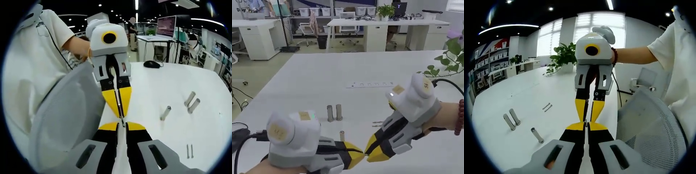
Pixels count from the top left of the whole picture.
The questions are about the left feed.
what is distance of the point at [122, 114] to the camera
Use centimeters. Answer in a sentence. The depth of the point at [122, 114] is 11.4 cm.
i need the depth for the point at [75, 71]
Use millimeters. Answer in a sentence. The range from the camera to the point at [75, 71] is 229 mm.
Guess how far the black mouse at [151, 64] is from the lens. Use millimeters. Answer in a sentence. The camera sees the black mouse at [151, 64] at a depth of 433 mm.
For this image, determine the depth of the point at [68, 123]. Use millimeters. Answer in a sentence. The camera is separated from the point at [68, 123] by 179 mm.
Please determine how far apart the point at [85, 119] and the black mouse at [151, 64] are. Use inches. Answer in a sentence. The distance of the point at [85, 119] from the black mouse at [151, 64] is about 17.9 in.
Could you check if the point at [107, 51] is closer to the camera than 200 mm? yes
